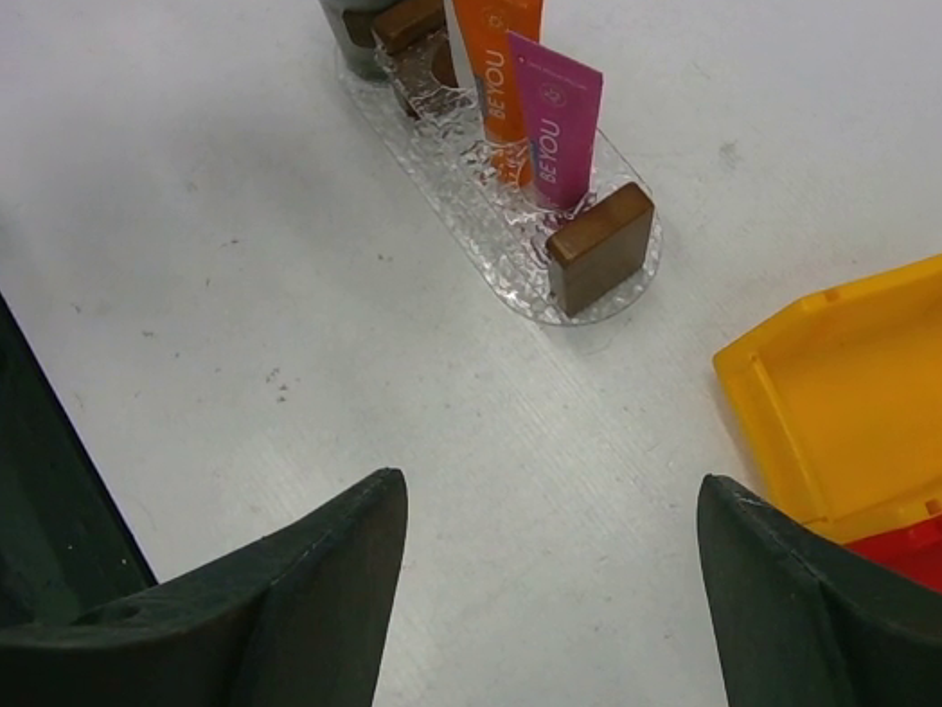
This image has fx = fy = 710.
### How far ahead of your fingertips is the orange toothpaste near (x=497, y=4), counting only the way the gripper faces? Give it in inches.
10.2 in

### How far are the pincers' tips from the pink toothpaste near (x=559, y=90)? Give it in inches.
8.7 in

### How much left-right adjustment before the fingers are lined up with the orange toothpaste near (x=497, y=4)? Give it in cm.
left by 2.7 cm

